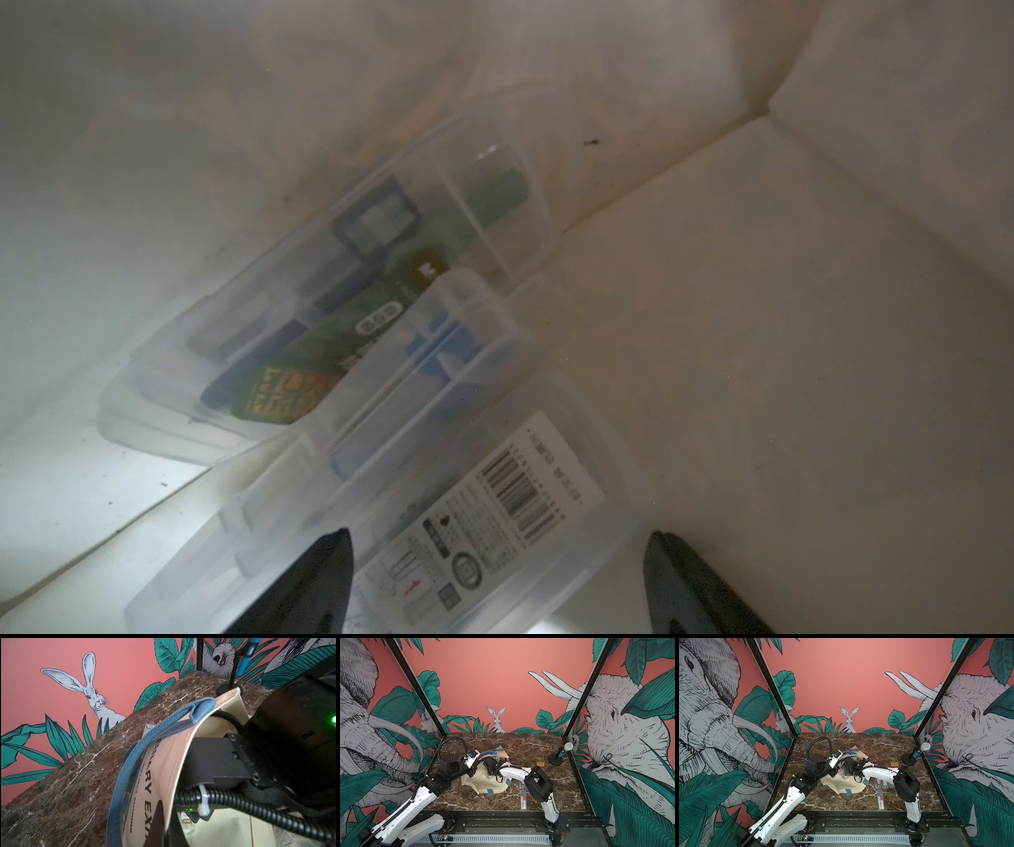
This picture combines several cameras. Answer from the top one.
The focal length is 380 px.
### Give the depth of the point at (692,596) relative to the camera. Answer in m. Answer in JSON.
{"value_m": 0.072}

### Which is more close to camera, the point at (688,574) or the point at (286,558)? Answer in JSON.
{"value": "point at (688,574)"}

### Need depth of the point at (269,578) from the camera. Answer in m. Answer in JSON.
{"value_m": 0.123}

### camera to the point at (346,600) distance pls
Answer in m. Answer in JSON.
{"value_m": 0.089}

